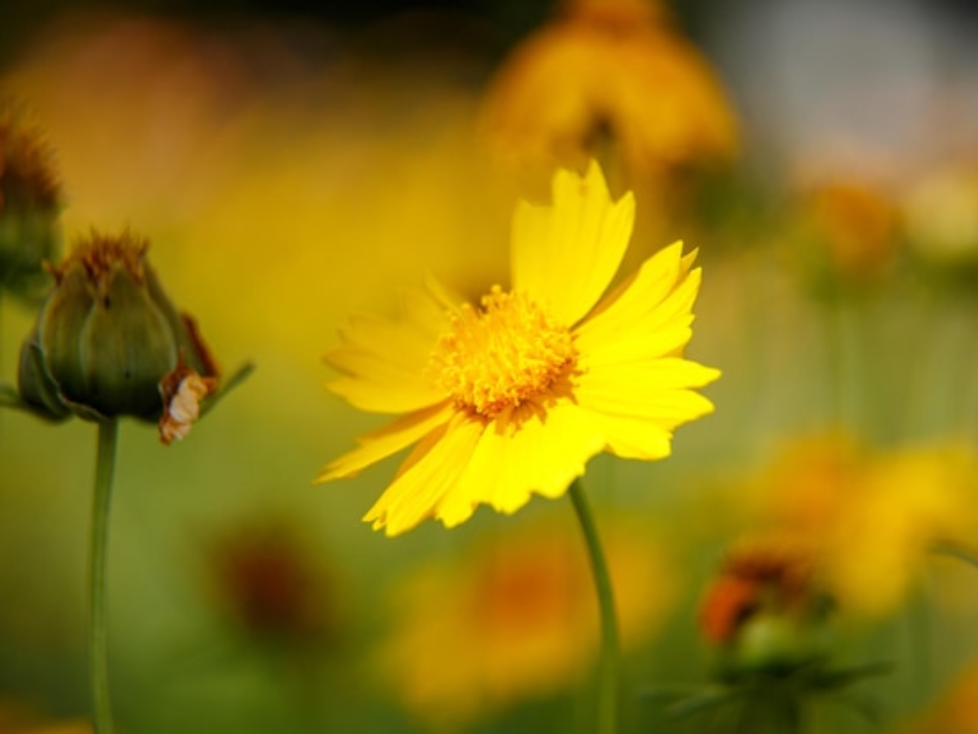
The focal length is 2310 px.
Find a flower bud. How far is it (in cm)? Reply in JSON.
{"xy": [115, 342], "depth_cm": 24.4}
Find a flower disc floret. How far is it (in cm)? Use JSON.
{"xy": [502, 354], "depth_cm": 25.9}
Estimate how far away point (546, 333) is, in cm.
25.9
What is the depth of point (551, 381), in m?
0.258
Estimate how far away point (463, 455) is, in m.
0.252
